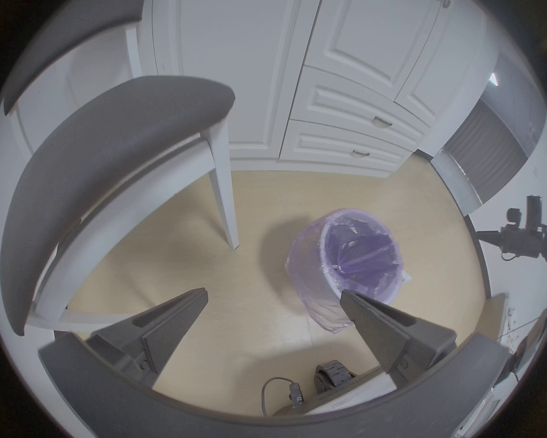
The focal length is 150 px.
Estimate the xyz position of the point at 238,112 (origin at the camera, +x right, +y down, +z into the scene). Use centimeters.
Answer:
(-11.2, -34.1, 40.3)

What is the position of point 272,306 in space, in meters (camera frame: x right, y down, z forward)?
(-0.001, 0.264, 0.411)

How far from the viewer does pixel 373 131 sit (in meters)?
0.51

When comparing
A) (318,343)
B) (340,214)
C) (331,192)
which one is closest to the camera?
(340,214)

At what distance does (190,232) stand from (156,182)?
16.04 inches

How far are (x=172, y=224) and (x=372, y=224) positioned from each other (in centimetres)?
63.5

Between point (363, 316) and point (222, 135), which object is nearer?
point (363, 316)

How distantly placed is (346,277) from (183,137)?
423mm

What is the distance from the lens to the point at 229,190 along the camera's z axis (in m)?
0.23

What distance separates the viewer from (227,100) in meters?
0.11

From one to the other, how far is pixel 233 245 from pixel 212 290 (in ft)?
0.51

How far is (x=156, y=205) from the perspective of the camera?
0.438ft

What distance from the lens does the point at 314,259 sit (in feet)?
0.88

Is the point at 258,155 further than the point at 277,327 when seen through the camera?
Yes

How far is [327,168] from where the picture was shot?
0.71 metres

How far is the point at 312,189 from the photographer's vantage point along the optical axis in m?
0.67

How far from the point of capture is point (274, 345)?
35.4cm

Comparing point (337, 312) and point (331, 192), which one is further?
point (331, 192)

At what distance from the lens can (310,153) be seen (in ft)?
1.97

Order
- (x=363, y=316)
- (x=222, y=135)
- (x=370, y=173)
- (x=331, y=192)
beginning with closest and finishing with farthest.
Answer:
(x=363, y=316), (x=222, y=135), (x=331, y=192), (x=370, y=173)

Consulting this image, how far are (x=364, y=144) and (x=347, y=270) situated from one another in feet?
1.90

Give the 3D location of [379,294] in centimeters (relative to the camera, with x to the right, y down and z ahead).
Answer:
(21.2, 14.9, 23.6)

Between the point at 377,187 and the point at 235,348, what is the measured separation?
1043 mm
